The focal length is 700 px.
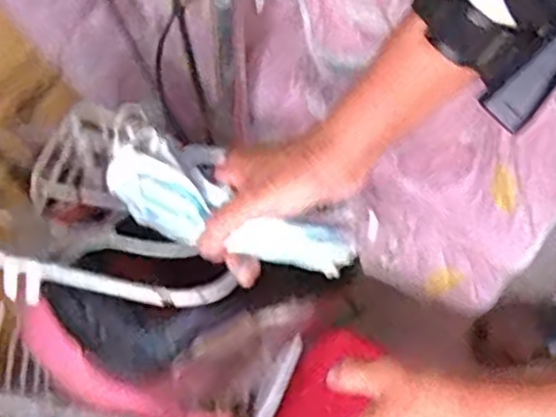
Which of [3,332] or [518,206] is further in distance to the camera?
[518,206]

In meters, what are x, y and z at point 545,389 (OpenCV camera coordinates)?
(0.158, 0.107, 0.408)

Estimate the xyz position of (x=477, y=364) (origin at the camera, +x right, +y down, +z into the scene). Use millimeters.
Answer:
(352, 273, 1224)

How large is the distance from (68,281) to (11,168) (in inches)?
21.07

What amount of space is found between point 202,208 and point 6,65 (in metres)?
0.502

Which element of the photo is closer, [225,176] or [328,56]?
[225,176]

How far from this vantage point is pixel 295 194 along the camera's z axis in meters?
0.451

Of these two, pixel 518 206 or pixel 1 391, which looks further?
pixel 518 206

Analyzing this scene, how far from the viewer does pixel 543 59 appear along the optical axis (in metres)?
0.395

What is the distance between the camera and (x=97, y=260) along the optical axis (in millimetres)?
494

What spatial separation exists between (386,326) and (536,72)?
90.5cm

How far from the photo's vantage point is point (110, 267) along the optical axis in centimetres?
49.9

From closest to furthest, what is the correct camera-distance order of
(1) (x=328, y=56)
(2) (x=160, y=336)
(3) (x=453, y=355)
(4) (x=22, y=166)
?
1. (1) (x=328, y=56)
2. (2) (x=160, y=336)
3. (4) (x=22, y=166)
4. (3) (x=453, y=355)

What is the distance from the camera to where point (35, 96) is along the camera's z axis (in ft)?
3.021

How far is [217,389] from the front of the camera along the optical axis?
2.142 feet

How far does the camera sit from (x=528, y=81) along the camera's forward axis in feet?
1.320

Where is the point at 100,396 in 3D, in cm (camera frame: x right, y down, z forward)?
(-15.1, 16.1, 65.3)

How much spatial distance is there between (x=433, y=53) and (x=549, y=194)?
20.11 inches

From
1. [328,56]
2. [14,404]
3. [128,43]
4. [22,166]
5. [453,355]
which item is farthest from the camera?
[453,355]

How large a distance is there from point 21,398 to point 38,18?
40.0cm

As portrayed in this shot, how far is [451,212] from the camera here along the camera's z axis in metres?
0.770

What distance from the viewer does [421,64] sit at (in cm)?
41.9

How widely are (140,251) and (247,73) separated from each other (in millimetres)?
316
